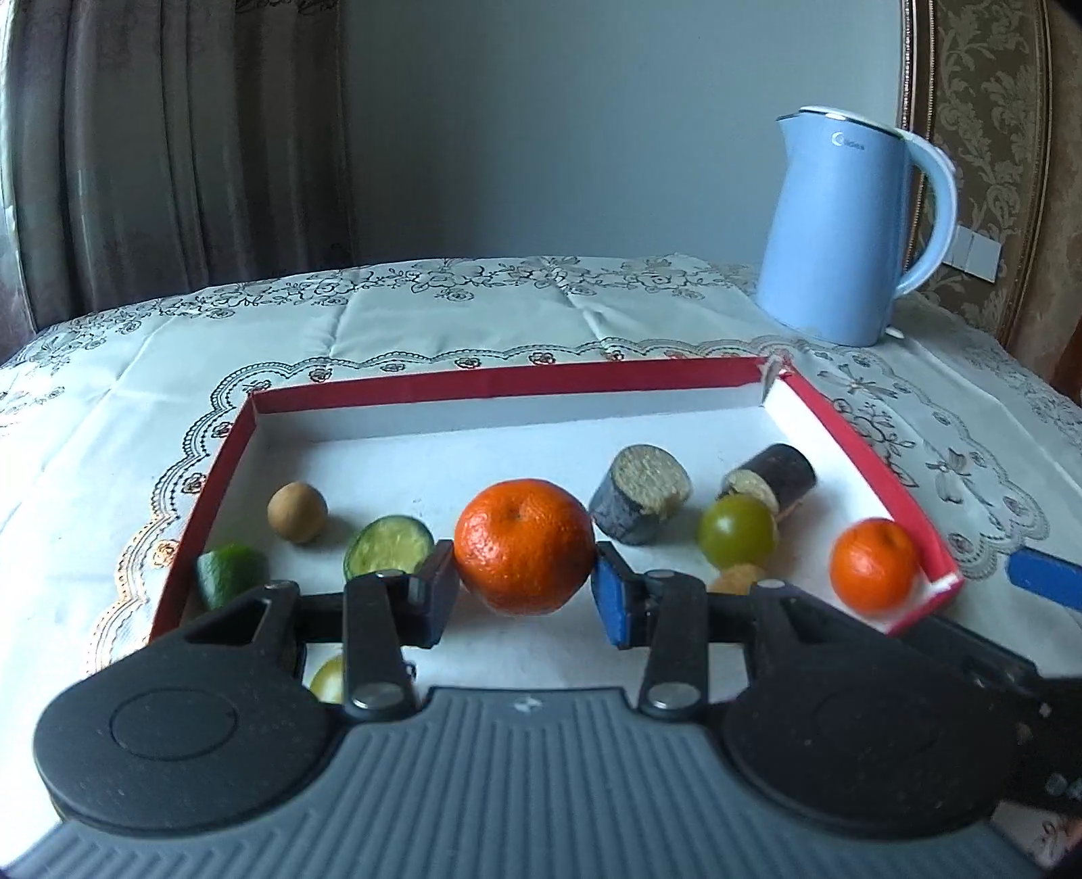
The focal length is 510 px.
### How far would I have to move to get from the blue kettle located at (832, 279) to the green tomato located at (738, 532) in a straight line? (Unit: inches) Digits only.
14.0

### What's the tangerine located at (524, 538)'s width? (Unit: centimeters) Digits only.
3.9

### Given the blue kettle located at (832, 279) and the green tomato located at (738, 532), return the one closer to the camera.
green tomato

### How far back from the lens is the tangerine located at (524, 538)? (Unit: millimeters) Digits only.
132

